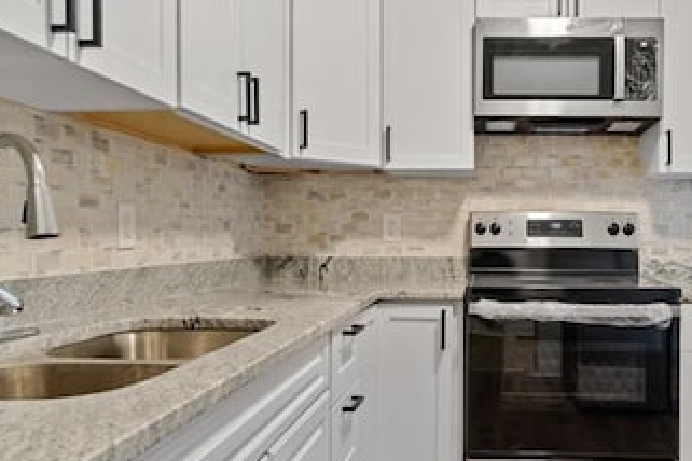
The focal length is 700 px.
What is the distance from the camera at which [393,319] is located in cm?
261

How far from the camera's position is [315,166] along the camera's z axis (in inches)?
113

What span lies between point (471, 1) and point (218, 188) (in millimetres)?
1229

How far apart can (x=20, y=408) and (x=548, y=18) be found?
7.62 feet

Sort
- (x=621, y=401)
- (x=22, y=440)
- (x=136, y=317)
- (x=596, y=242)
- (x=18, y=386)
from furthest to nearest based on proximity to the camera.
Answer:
(x=596, y=242) → (x=621, y=401) → (x=136, y=317) → (x=18, y=386) → (x=22, y=440)

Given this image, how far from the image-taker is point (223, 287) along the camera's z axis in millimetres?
2764

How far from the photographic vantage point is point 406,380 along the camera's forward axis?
2607 millimetres

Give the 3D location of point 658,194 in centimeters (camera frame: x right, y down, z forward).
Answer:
(138, -15, 292)

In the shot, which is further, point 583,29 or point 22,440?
point 583,29

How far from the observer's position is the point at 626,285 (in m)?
2.52

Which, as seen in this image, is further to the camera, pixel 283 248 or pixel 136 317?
pixel 283 248

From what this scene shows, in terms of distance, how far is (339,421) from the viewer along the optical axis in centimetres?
213

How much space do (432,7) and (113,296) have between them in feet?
5.36

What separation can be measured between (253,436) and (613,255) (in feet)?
6.78

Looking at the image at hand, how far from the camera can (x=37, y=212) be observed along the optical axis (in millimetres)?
1244

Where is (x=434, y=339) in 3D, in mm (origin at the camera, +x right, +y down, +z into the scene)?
(334, 397, 2587)

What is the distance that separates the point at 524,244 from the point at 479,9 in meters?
1.01

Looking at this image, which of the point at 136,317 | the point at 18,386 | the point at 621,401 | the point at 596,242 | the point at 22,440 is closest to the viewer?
the point at 22,440

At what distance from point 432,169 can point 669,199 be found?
1.07 meters

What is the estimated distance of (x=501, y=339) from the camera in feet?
8.22

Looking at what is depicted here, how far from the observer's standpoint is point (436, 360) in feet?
8.48

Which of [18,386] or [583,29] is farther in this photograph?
[583,29]

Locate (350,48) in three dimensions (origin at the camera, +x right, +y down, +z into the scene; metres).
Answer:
(0.03, -0.71, 2.74)
